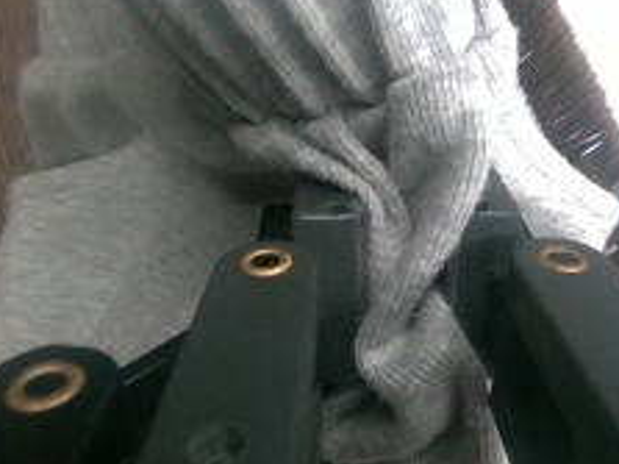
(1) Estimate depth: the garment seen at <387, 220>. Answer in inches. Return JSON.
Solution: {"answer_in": 3}
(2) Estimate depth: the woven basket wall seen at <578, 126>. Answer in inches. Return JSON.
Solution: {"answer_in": 7}
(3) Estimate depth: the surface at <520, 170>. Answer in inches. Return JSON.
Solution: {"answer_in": 4}
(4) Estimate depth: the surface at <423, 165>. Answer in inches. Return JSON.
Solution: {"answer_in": 3}
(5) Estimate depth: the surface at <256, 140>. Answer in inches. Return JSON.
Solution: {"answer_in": 4}
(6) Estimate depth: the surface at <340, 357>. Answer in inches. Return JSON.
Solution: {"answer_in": 3}
